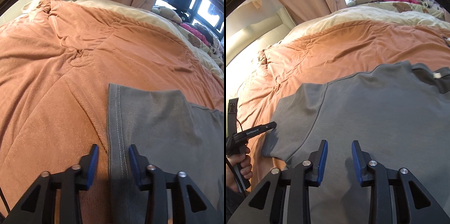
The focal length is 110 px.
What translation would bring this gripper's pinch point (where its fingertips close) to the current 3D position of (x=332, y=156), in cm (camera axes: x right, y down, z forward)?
(-1.2, 2.9, 3.9)

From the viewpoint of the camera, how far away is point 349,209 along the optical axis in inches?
4.27

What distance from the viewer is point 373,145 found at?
5.94 inches

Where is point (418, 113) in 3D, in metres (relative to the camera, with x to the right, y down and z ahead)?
(0.128, 0.000, 0.142)

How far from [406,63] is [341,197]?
27.8 cm

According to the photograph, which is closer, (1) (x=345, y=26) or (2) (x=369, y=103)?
(2) (x=369, y=103)

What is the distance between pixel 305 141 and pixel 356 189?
12.9cm

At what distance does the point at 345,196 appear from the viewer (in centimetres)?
12.3

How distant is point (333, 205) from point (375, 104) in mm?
180

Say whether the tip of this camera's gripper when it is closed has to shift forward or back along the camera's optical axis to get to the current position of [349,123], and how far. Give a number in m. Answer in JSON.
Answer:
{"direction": "forward", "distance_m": 0.057}

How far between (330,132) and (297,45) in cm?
64.0

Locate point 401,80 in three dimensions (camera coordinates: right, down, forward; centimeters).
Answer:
(12.4, -6.1, 18.2)

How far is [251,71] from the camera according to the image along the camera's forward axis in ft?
1.89

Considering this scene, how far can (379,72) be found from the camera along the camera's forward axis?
20.9cm

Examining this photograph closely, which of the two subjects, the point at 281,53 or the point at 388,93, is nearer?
the point at 388,93

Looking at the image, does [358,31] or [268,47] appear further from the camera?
[268,47]

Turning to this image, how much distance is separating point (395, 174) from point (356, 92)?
0.549ft

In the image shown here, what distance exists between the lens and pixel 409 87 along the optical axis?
170 mm

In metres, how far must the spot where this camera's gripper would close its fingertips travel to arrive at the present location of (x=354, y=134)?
0.05

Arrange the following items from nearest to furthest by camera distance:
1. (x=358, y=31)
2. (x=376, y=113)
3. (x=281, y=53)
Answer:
(x=376, y=113) < (x=358, y=31) < (x=281, y=53)

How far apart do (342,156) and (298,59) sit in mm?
584

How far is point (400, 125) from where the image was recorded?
147 millimetres

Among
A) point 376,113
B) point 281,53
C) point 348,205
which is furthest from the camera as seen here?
point 281,53

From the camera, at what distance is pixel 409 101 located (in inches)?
6.25

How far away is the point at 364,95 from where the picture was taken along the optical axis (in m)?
0.20

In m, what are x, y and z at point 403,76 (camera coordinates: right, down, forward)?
(0.130, -0.073, 0.185)

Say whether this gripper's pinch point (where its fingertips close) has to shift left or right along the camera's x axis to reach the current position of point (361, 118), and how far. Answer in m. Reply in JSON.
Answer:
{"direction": "right", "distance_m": 0.037}
